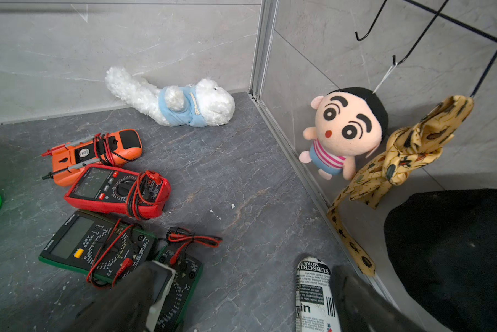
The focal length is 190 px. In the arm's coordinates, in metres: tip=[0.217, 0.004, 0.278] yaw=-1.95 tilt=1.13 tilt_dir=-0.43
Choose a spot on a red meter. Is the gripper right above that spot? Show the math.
Red meter: pixel (116, 189)
Spot straight below the gripper: (228, 307)
Error right in the picture ≈ -0.221 m
Error up in the picture ≈ 0.162 m
Picture right, in the arm's axes = (cos(yaw), sin(yaw)) = (cos(-1.95), sin(-1.95)) = (-0.370, -0.929)
Picture up, in the arm's axes = (-sin(yaw), cos(yaw)) = (0.929, -0.370)
Move = error right × picture right + error up × picture up = -0.221 × (-0.370, -0.929) + 0.162 × (0.929, -0.370) = (0.232, 0.145) m
Target = tip + move = (0.217, 0.004) + (0.232, 0.145) = (0.449, 0.149) m
Distance to move = √(0.232² + 0.145²) = 0.274 m
Lined up (within 0.02 m)? 0.274 ≥ 0.02, so no
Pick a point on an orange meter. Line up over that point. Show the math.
Orange meter: pixel (96, 152)
Spot straight below the gripper: (228, 307)
Error right in the picture ≈ -0.297 m
Error up in the picture ≈ 0.243 m
Picture right, in the arm's axes = (cos(yaw), sin(yaw)) = (cos(-1.95), sin(-1.95)) = (-0.370, -0.929)
Picture up, in the arm's axes = (-sin(yaw), cos(yaw)) = (0.929, -0.370)
Move = error right × picture right + error up × picture up = -0.297 × (-0.370, -0.929) + 0.243 × (0.929, -0.370) = (0.336, 0.186) m
Target = tip + move = (0.217, 0.004) + (0.336, 0.186) = (0.553, 0.190) m
Distance to move = √(0.336² + 0.186²) = 0.384 m
Lined up before moving (within 0.02 m)? 0.384 ≥ 0.02, so no
